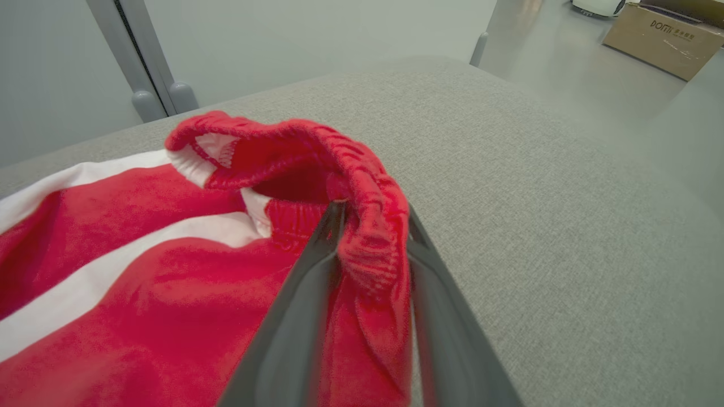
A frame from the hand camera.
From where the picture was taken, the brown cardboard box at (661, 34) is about 1636 mm away.
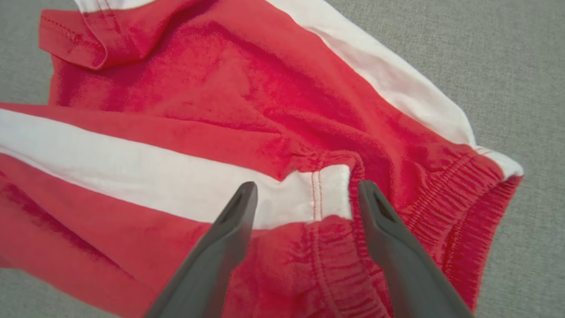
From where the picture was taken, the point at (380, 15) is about 176 mm away.
